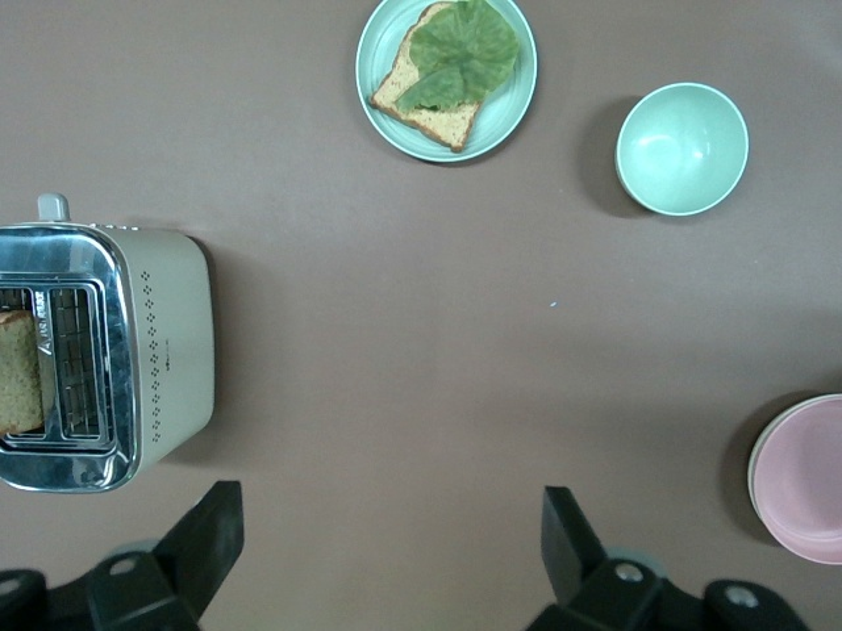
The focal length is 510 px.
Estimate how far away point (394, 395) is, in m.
0.626
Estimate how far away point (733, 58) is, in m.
0.565
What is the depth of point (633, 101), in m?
0.575
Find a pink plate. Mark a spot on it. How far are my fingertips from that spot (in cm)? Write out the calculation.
Where the fingertips would meet: pixel (393, 513), depth ≈ 16.4 cm
Pink plate: pixel (804, 479), depth ≈ 59.7 cm
Ahead = object depth − fingertip depth = 59.7 − 16.4 = 43.3 cm
Right of the fingertips ≈ 45.8 cm
Down from the fingertips ≈ 12.5 cm
Total distance = √(ahead² + right² + down²) = √(43.3² + 45.8² + 12.5²) = 64.3 cm
